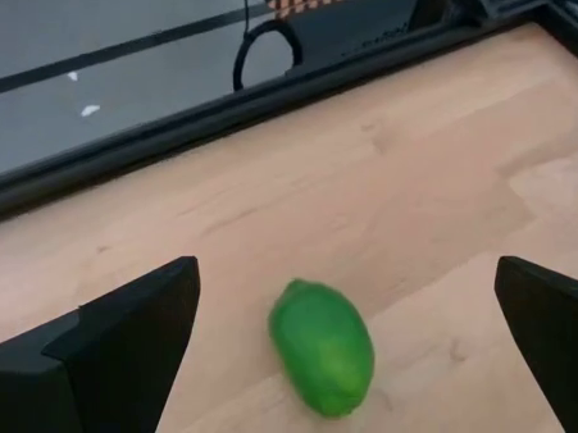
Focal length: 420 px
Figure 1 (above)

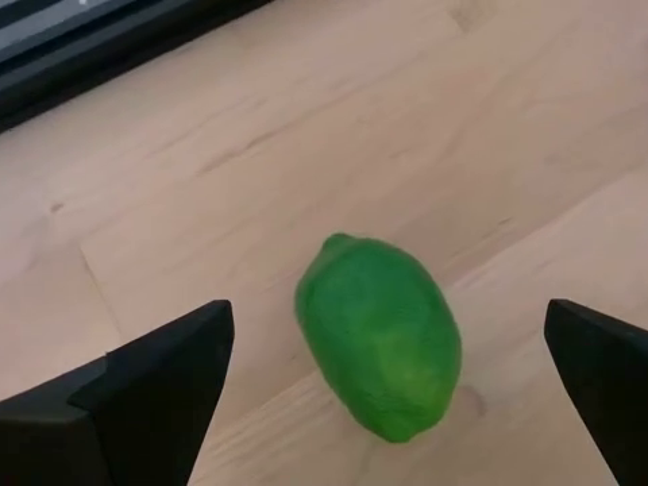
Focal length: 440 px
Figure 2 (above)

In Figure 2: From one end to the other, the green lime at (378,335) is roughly 65 mm.
